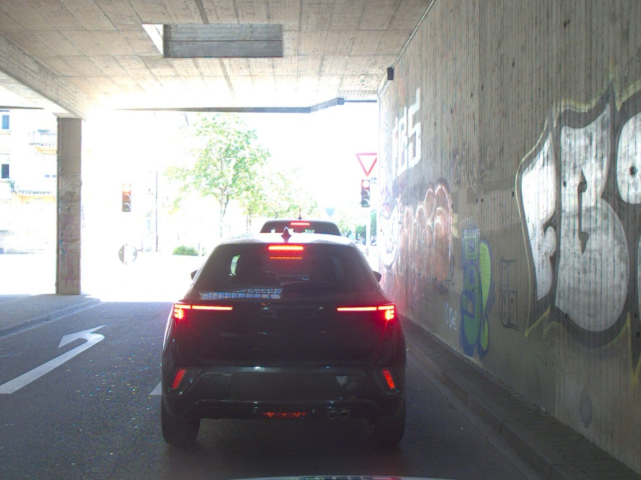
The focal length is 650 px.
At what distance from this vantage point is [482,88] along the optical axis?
7.41 meters

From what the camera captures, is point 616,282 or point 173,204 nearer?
point 616,282

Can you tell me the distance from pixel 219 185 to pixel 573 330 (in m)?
54.3

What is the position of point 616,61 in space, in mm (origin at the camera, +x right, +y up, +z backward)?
(2024, 1169, -4436)

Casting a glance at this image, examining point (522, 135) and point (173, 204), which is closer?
point (522, 135)

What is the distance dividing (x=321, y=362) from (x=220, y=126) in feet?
167

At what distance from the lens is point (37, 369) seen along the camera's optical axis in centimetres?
729

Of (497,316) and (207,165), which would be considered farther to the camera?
(207,165)

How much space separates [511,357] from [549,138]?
2166 mm

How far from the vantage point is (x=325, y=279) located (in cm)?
513

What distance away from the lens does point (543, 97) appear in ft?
18.6

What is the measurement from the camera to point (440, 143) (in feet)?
31.2

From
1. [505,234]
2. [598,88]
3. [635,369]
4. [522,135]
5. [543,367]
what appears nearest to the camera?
[635,369]

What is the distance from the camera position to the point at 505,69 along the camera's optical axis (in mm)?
6651

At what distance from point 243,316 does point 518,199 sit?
3299 mm

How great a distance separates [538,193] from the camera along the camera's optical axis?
580 cm

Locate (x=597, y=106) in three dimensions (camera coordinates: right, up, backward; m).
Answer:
(2.02, 0.93, -4.72)

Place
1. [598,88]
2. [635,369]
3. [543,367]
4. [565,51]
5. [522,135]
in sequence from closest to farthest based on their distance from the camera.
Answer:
[635,369] → [598,88] → [565,51] → [543,367] → [522,135]

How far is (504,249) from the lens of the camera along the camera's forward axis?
6724 mm

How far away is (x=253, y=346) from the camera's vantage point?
4.31m

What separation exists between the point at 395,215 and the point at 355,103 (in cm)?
440

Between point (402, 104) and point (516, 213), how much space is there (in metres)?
6.72

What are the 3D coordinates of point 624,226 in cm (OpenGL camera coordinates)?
(203, 9, -434)
